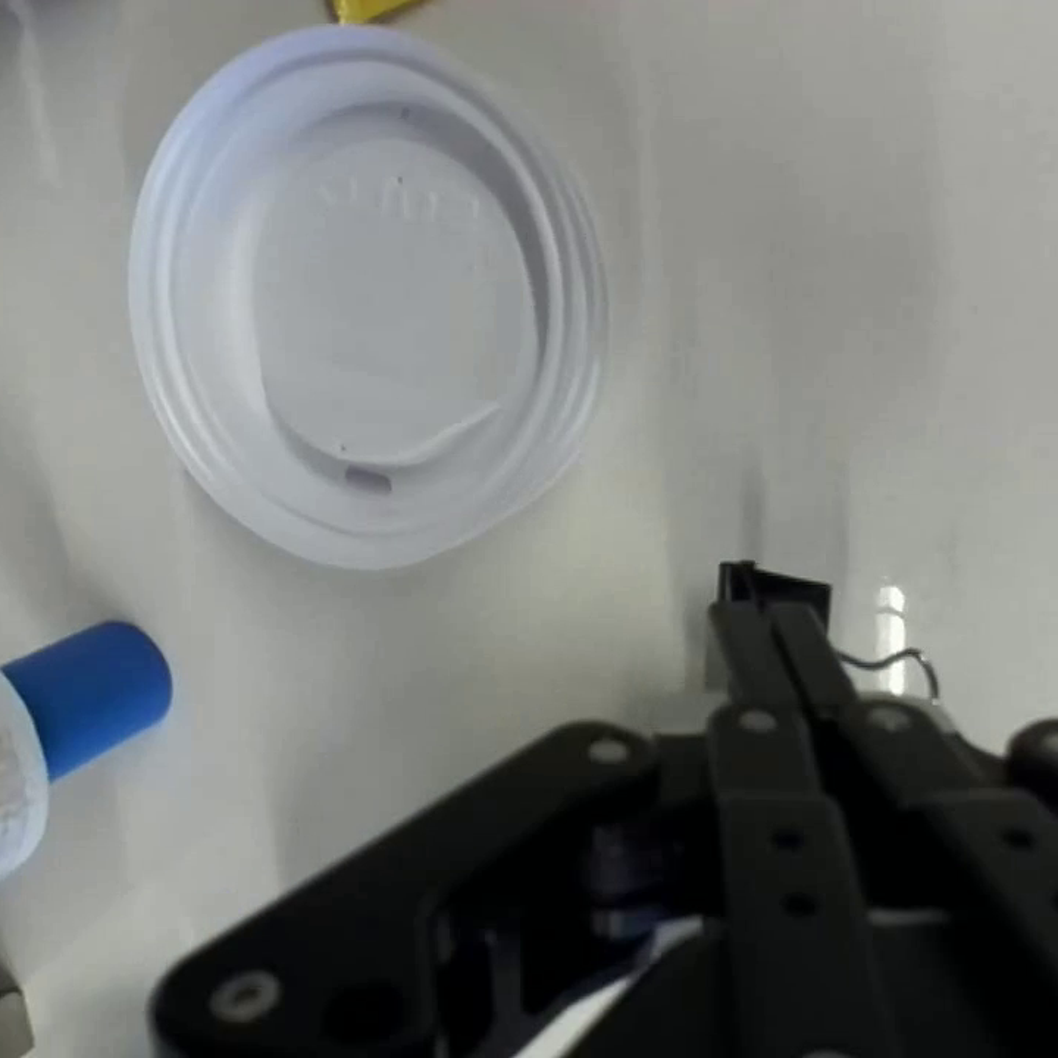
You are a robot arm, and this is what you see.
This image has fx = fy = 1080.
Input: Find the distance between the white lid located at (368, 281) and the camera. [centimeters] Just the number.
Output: 20.8
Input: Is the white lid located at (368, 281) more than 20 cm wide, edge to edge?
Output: no
